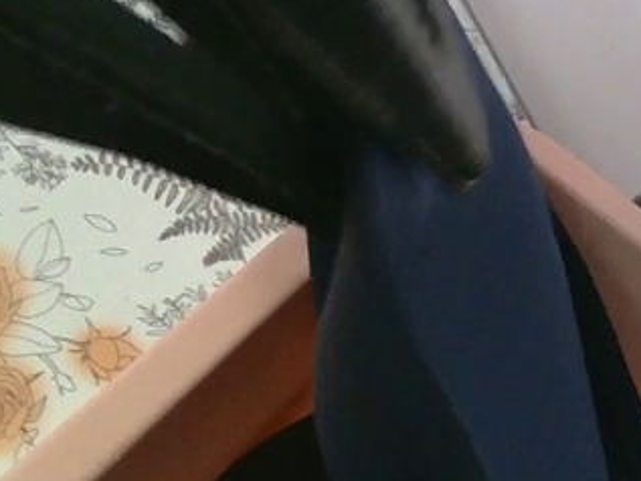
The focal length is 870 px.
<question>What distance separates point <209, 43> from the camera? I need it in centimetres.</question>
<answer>8.8</answer>
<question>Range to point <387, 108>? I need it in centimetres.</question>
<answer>8.9</answer>
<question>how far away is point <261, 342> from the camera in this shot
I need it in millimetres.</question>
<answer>182</answer>
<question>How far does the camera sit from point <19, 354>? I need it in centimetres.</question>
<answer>31.4</answer>
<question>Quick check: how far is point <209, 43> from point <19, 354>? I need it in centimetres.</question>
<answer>24.9</answer>
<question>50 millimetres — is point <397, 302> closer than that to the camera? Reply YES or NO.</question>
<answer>NO</answer>
